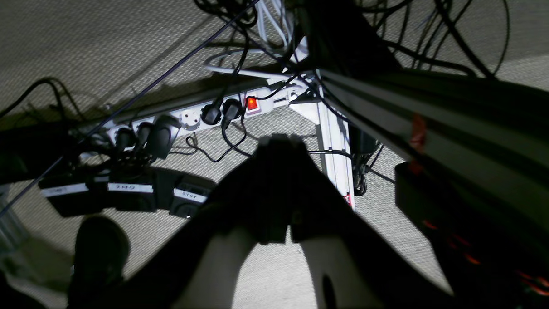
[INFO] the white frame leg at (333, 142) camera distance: 22.4in.
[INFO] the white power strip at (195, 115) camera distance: 18.5in.
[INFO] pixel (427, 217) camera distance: 7.9in.
